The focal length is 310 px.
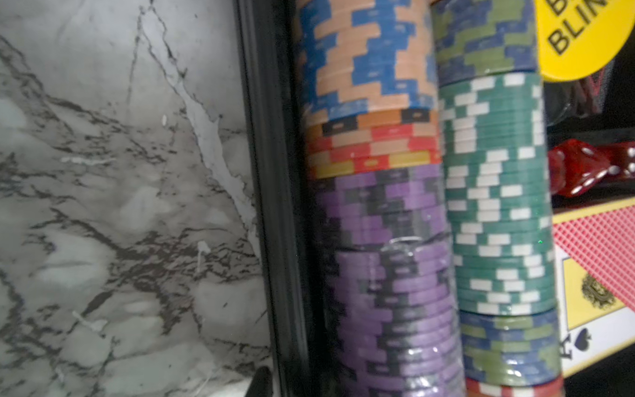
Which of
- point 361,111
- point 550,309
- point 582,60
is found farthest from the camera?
point 582,60

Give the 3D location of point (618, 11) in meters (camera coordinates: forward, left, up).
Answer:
(0.130, -0.111, 0.065)

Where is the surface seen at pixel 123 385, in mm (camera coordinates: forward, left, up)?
(88, 59, -53)

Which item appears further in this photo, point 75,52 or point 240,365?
point 240,365

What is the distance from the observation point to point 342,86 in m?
0.07

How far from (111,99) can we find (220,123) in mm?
32

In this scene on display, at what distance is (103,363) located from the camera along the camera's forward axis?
0.281ft

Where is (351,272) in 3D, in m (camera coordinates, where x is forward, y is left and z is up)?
(0.077, -0.008, -0.017)

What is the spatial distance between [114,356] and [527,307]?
0.389 ft

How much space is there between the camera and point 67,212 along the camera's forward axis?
0.08 meters

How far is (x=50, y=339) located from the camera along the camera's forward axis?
0.08 metres

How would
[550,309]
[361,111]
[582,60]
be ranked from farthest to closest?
[582,60] → [550,309] → [361,111]

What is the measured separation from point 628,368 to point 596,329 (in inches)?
1.97

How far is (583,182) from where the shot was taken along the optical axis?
0.14 m

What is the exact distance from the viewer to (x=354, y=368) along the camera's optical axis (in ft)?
0.26

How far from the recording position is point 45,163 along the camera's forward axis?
78 millimetres

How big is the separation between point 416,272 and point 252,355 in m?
0.06

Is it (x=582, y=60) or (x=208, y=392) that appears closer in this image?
(x=208, y=392)

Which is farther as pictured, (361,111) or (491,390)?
(491,390)

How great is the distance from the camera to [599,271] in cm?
14.5

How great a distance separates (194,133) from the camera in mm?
96

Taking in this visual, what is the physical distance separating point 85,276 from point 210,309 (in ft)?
0.12

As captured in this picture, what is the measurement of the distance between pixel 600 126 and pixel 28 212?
22.9 cm
